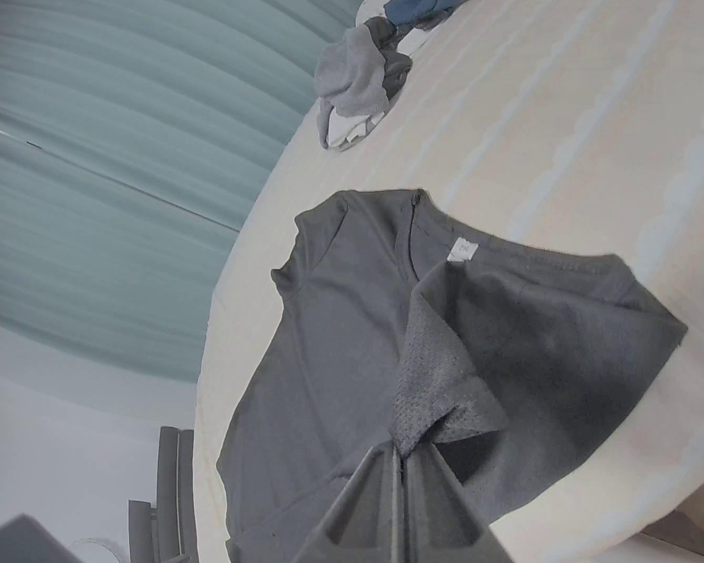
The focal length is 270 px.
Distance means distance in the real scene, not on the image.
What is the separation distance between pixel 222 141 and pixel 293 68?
545 mm

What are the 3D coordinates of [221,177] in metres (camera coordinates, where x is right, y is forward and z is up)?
(-0.764, 1.489, 0.597)

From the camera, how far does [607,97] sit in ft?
0.378

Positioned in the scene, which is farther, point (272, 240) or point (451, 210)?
point (272, 240)

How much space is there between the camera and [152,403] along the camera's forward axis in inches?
80.92

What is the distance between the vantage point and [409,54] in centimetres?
41.5

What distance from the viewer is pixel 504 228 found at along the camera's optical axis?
0.160 metres

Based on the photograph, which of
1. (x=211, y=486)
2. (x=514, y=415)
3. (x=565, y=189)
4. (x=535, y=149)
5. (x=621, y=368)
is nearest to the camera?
(x=621, y=368)

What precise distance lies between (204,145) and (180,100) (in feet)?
0.917

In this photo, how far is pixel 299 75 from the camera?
1284 millimetres

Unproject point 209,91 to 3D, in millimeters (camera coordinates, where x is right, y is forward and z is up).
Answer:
(-774, 1220, 990)

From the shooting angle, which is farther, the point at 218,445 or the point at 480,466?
the point at 218,445

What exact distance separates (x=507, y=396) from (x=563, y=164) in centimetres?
14.7

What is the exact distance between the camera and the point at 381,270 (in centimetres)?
24.8

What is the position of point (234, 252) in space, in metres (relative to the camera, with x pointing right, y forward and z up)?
(-0.595, 1.349, 0.149)

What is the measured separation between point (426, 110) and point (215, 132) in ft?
4.850

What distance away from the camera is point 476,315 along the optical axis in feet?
0.485

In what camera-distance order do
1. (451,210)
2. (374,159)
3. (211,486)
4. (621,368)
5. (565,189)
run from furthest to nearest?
(211,486) > (374,159) > (451,210) > (565,189) > (621,368)

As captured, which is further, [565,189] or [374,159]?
[374,159]

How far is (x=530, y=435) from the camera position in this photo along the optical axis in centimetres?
9.6

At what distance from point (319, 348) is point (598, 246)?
10.40 inches

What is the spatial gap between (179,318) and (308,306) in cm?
208.6

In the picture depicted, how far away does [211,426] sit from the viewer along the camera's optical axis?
680mm
